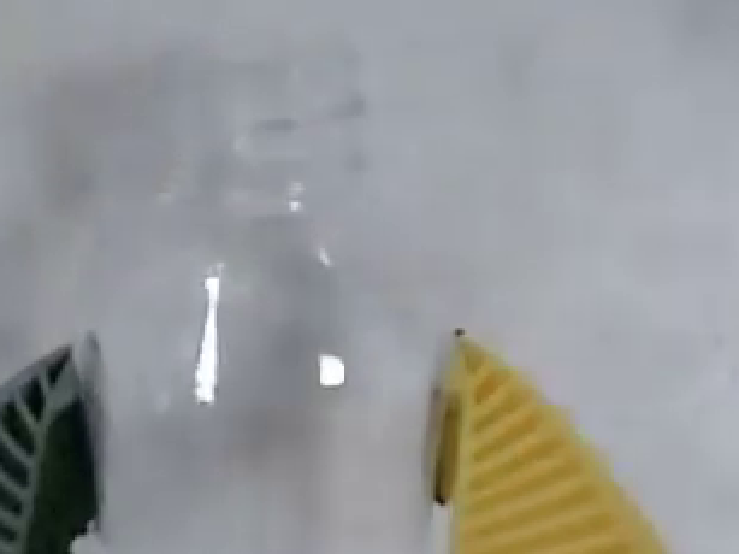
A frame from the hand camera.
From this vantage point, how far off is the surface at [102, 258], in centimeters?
13.9 centimeters.
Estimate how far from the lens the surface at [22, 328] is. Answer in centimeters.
14.0 centimeters.
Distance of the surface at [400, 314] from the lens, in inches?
5.7 inches.
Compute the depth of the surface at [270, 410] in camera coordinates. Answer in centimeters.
14.5 centimeters.
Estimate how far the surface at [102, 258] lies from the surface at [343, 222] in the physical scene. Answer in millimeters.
32 millimeters.
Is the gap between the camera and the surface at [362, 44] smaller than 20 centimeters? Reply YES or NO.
YES.
